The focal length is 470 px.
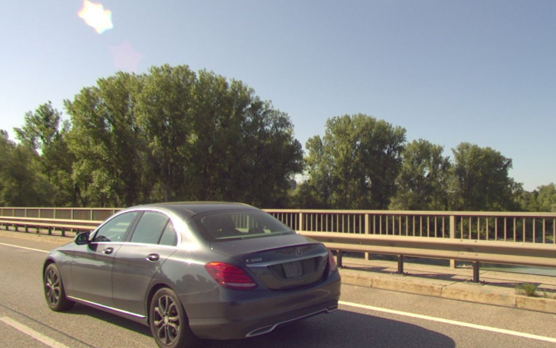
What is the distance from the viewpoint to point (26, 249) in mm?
15099

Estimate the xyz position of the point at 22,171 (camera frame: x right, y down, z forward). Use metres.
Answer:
(-42.62, -0.21, 83.88)

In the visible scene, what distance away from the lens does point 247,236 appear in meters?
4.49

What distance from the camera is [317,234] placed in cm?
480

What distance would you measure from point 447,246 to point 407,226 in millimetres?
2031

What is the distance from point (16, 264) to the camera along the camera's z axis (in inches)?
452

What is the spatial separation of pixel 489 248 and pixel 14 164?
8777 cm

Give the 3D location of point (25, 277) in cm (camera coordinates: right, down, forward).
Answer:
(-485, 196, 960)

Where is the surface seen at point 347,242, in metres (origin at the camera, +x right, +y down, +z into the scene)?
(0.68, 0.64, 4.49)

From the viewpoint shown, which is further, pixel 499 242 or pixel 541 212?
pixel 541 212

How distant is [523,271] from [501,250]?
65.2 inches

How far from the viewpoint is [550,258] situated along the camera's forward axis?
227 inches

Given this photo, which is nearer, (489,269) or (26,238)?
(489,269)

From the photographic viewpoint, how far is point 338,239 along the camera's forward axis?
4.61m

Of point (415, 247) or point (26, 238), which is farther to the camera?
point (26, 238)

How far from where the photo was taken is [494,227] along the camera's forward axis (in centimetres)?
767

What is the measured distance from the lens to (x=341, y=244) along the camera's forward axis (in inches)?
174

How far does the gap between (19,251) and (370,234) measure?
11739 mm

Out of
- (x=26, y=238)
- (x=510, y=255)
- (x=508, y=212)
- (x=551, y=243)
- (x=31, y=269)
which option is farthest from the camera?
(x=26, y=238)

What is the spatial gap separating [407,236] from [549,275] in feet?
7.69

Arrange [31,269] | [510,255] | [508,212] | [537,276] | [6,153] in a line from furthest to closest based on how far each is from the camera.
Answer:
[6,153], [31,269], [508,212], [537,276], [510,255]

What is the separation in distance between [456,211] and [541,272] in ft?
5.47

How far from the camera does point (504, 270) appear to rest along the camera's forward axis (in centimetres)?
753
